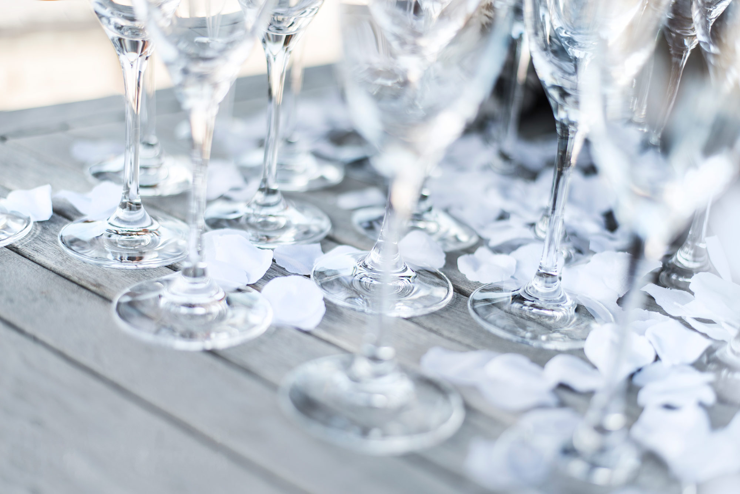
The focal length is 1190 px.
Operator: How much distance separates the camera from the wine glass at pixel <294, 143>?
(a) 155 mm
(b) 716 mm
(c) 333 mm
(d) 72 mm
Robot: (b) 716 mm
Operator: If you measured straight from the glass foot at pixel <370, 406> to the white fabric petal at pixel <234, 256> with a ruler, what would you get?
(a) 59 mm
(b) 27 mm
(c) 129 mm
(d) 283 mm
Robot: (c) 129 mm
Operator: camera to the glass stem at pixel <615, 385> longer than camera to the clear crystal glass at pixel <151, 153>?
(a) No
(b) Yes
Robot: (a) No
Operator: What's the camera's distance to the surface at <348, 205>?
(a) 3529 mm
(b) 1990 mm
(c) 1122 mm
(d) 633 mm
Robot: (d) 633 mm
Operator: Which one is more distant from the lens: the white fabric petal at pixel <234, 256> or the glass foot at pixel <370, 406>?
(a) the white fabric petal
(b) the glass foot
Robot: (a) the white fabric petal
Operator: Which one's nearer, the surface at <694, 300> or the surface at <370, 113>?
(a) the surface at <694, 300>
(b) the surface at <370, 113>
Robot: (b) the surface at <370, 113>
